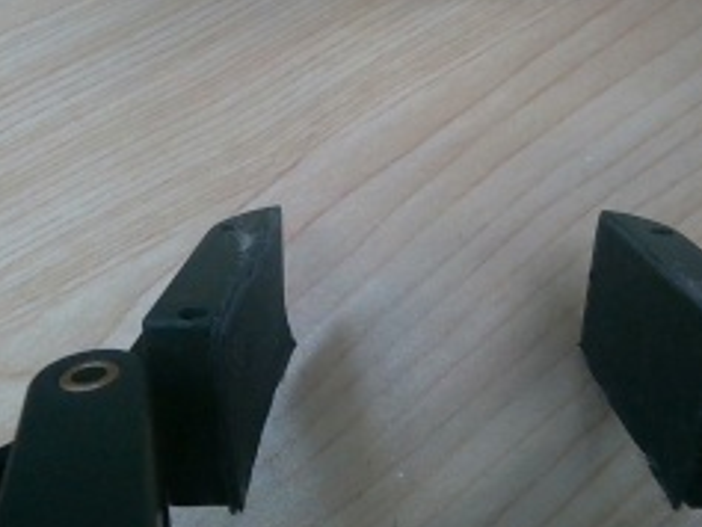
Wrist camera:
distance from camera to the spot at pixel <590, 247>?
The spot at pixel <590, 247> sits about 11.6 centimetres away.

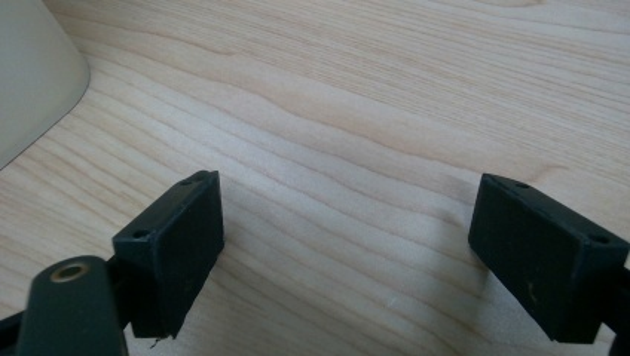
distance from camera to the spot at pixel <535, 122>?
The spot at pixel <535, 122> sits about 12.4 centimetres away.

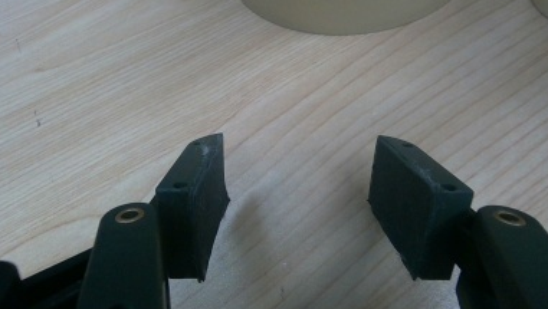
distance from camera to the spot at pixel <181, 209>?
The spot at pixel <181, 209> sits about 7.0 centimetres away.

